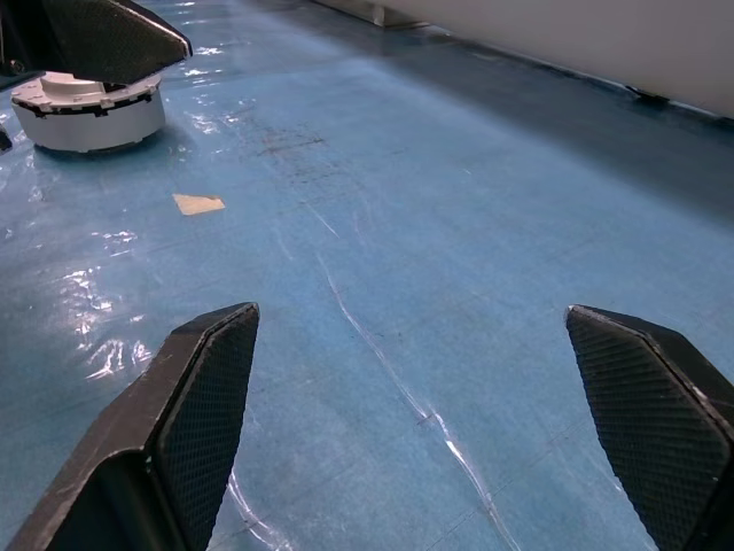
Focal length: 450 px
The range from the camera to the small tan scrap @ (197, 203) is 297 mm.
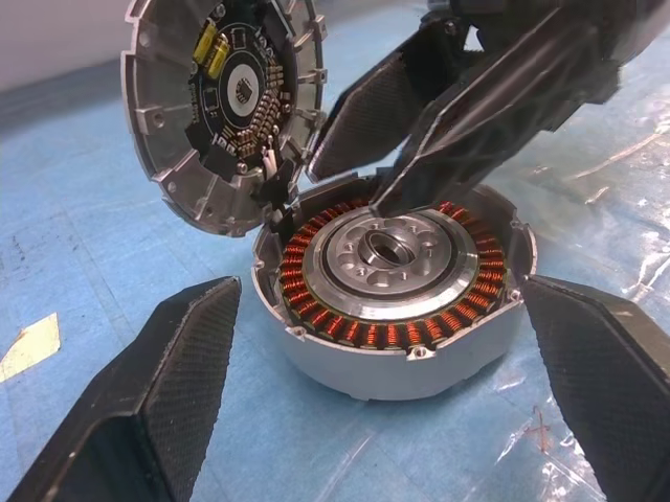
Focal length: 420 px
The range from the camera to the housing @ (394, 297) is 128 mm.
